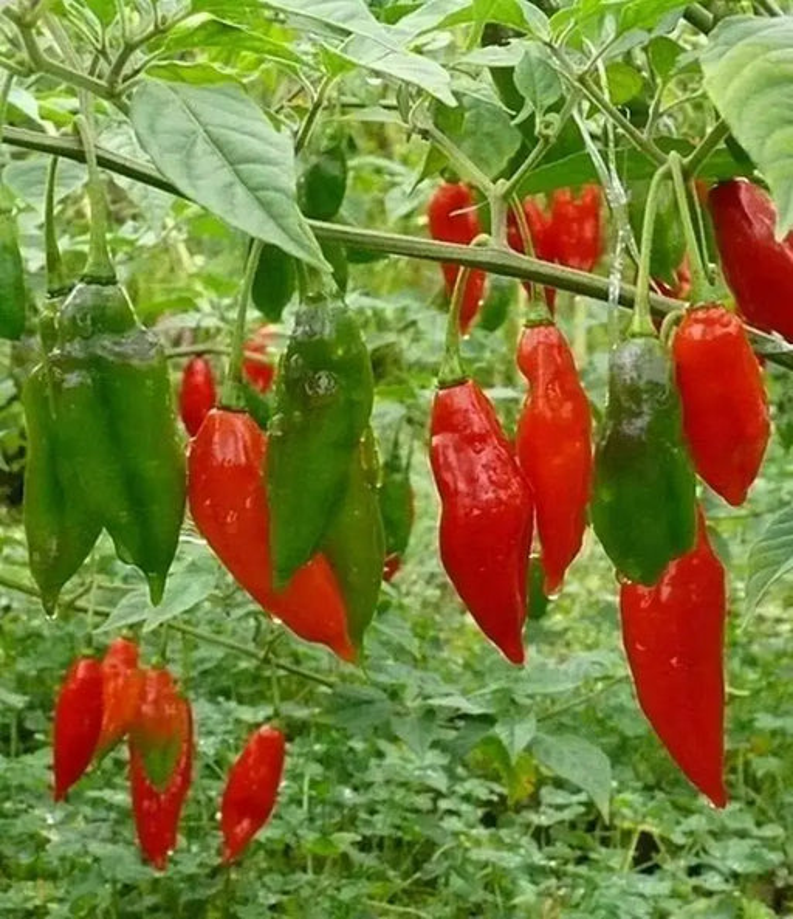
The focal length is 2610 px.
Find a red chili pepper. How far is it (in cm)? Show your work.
Location: (682, 660)
Edge pixels: (651, 521), (719, 806)
Size in the image = √((719 − 651)² + (806 − 521)²) = 293 px
True size ≈ 8.1 cm
Depth = focal length × true size / size in the image = 2610 × 8.1 / 293 = 72.2 cm
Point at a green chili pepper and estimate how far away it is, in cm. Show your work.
Location: (120, 425)
Edge pixels: (85, 279), (157, 602)
Size in the image = √((157 − 85)² + (602 − 279)²) = 331 px
True size ≈ 8.4 cm
Depth = focal length × true size / size in the image = 2610 × 8.4 / 331 = 66.2 cm
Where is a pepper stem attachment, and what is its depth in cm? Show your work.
Location: (96, 202)
Edge pixels: (84, 93), (102, 282)
Size in the image = √((102 − 84)² + (282 − 93)²) = 190 px
True size ≈ 4.8 cm
Depth = focal length × true size / size in the image = 2610 × 4.8 / 190 = 65.9 cm
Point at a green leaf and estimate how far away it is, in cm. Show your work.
Location: (225, 160)
Edge pixels: (143, 82), (326, 265)
Size in the image = √((326 − 143)² + (265 − 82)²) = 259 px
True size ≈ 6.1 cm
Depth = focal length × true size / size in the image = 2610 × 6.1 / 259 = 61.5 cm
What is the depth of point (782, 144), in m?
0.557
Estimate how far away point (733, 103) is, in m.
0.567
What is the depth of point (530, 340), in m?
0.749
